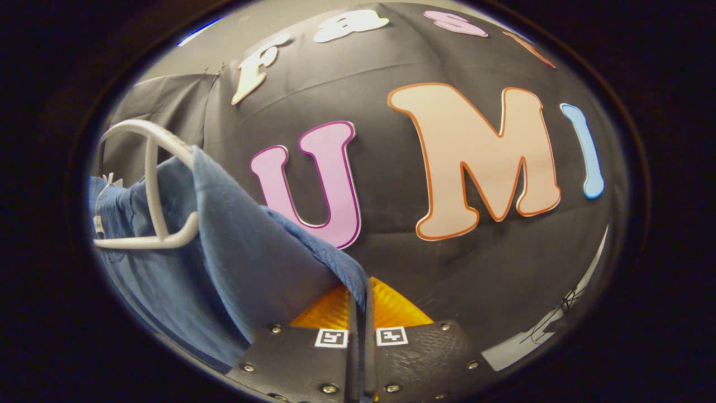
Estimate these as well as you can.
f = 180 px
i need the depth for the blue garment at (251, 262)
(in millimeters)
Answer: ~81 mm
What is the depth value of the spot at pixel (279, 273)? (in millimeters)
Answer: ~93 mm
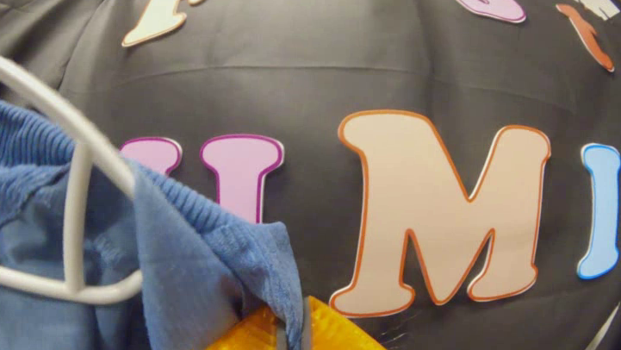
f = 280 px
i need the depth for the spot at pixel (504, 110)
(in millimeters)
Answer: ~346 mm
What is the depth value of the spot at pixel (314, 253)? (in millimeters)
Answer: ~333 mm
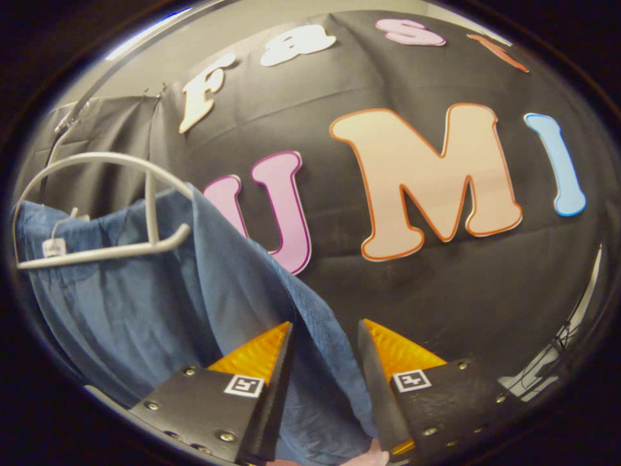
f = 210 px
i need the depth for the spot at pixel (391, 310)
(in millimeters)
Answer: ~380 mm
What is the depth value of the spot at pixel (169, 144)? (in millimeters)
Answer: ~536 mm
